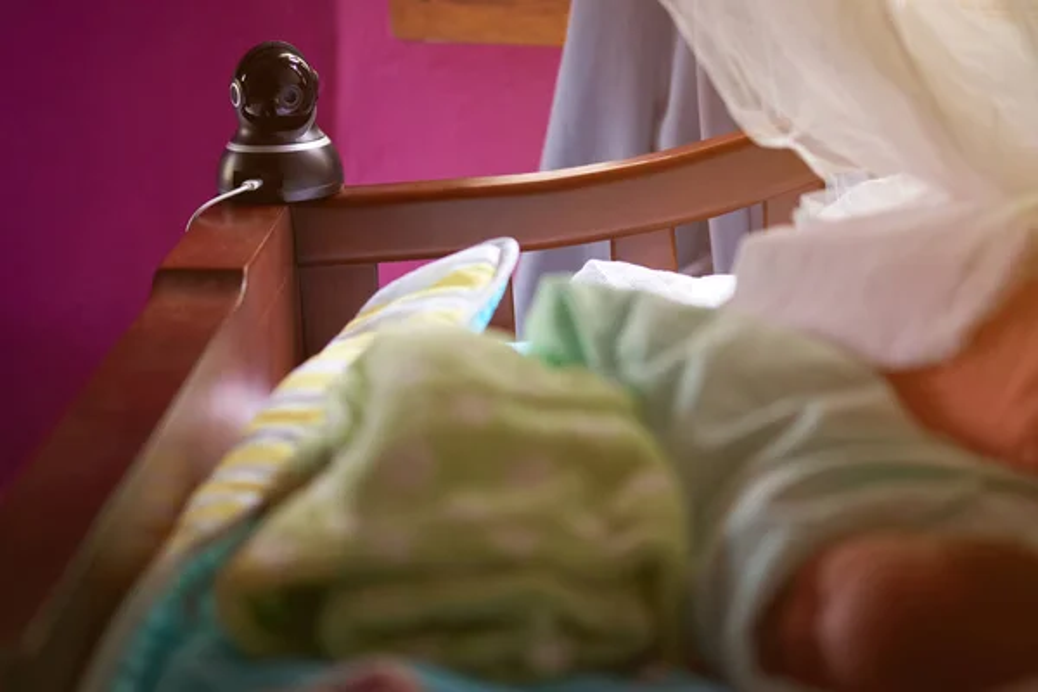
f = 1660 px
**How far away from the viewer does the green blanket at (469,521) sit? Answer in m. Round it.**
0.78m

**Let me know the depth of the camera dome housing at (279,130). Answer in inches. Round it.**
47in

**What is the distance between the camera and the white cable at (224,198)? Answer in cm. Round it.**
117cm

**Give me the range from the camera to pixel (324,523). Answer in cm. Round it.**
78cm

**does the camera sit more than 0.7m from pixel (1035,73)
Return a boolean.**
True

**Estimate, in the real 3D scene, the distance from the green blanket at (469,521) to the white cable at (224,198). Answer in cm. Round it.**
47cm

